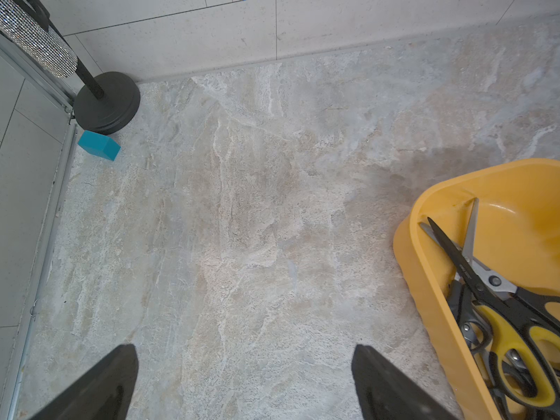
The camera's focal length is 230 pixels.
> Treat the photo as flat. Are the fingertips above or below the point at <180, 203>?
Below.
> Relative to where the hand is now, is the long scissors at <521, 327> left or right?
Right.
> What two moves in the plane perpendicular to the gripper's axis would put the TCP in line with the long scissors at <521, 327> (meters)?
0.254 meters right, 0.093 meters down.
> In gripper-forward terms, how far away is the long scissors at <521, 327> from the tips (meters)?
0.088 meters.
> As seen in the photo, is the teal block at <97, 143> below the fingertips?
No.
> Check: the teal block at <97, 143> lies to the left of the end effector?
Yes.
